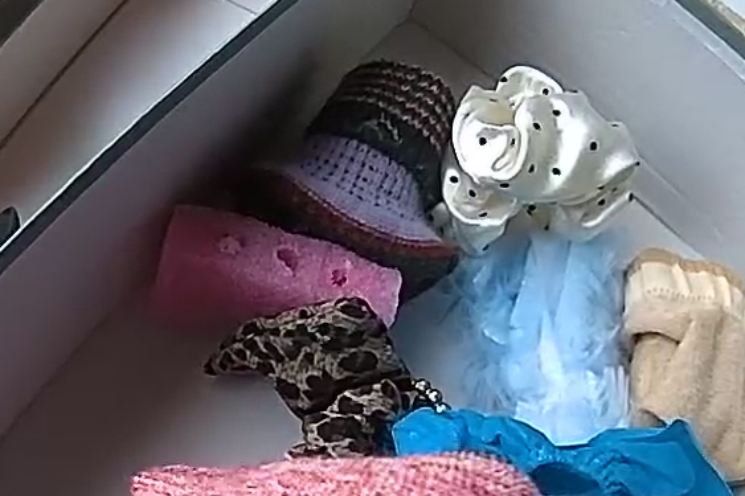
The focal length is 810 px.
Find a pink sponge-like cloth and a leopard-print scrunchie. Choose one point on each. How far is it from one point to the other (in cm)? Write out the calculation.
Pink sponge-like cloth: at (267, 269), depth: about 22.9 cm
Leopard-print scrunchie: at (320, 368), depth: about 22.6 cm
Offset in the image plane: about 3.2 cm
Depth offset = 22.9 - 22.6 = 0.3 cm
Total distance = sqrt(offset in the image plane^2 + depth offset^2) = sqrt(3.2^2 + 0.3^2) = 3.2 cm
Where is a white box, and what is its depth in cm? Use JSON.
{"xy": [36, 315], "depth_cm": 20.7}
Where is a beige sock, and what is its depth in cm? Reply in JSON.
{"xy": [698, 355], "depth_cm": 22.7}
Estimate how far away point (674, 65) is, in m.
0.239
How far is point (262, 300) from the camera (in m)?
0.231
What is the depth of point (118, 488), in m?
0.254
